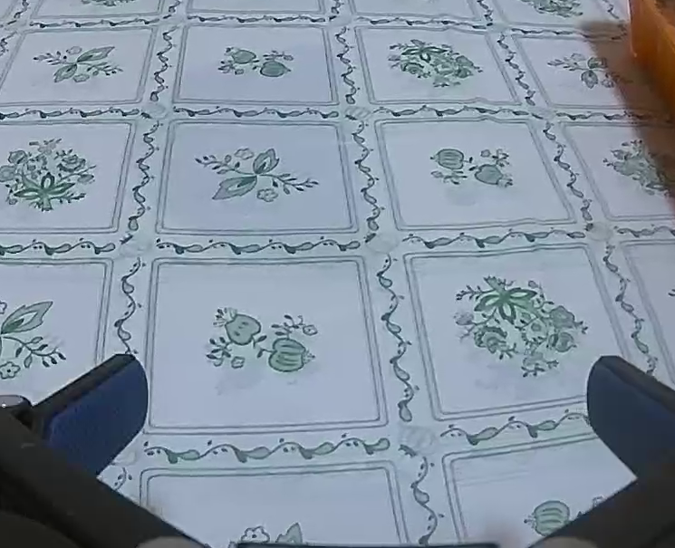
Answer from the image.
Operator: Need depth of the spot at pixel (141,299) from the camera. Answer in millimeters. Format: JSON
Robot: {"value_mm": 245}
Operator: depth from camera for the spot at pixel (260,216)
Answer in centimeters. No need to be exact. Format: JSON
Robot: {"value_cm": 28}
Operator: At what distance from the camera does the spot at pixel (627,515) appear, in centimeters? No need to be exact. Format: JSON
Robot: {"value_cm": 7}
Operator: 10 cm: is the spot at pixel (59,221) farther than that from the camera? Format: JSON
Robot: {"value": true}
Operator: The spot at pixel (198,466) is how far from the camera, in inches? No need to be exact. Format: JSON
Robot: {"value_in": 8}
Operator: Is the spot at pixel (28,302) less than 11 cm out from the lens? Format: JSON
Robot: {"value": false}
